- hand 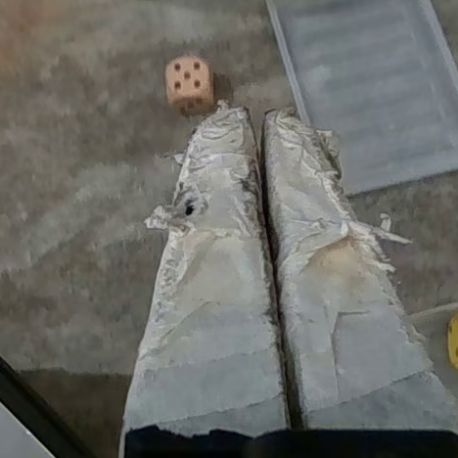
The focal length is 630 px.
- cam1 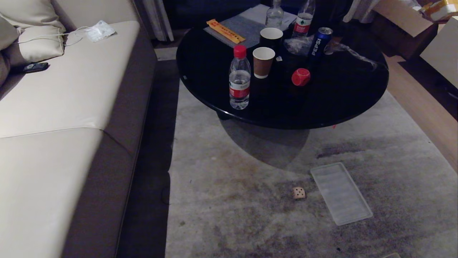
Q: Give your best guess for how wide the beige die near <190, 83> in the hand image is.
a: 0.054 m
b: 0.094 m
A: a
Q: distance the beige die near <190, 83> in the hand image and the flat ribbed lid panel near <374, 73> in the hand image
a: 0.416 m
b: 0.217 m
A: b
